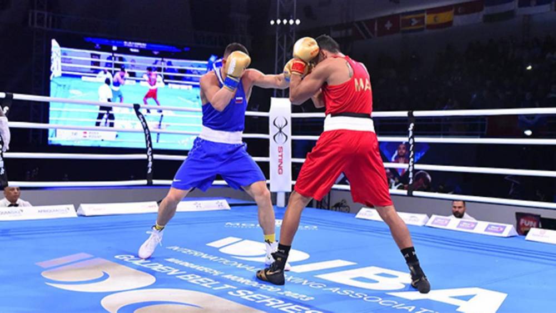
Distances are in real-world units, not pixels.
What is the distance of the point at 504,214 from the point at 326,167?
565 cm

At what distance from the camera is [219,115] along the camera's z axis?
3.07 meters

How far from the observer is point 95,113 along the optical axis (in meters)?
9.70

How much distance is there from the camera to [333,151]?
2553 mm

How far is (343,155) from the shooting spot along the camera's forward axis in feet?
8.38

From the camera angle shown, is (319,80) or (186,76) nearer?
(319,80)

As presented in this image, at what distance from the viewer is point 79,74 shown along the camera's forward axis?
30.7ft

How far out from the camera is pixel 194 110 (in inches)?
201

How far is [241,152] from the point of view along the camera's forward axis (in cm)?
311

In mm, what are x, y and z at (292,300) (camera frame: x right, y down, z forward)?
(59, 597, 2275)

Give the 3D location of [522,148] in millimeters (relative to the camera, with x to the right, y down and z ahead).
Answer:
(3761, -128, 8422)

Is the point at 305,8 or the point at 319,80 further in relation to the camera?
the point at 305,8

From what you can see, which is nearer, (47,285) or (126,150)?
(47,285)

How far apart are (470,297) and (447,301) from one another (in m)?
0.15

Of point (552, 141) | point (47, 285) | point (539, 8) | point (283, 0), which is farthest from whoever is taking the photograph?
point (283, 0)

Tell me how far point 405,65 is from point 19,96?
8340mm

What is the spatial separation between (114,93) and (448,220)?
6937 millimetres

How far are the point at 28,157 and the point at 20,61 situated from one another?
5.86 meters

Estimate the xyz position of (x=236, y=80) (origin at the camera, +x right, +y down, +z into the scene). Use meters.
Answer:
(-0.21, -0.39, 2.82)

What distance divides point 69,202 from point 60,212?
16.8 ft

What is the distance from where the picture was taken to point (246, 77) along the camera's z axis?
3107mm

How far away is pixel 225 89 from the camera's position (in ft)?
9.29

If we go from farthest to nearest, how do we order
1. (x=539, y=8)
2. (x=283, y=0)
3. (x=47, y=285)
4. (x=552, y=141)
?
(x=283, y=0) → (x=539, y=8) → (x=552, y=141) → (x=47, y=285)
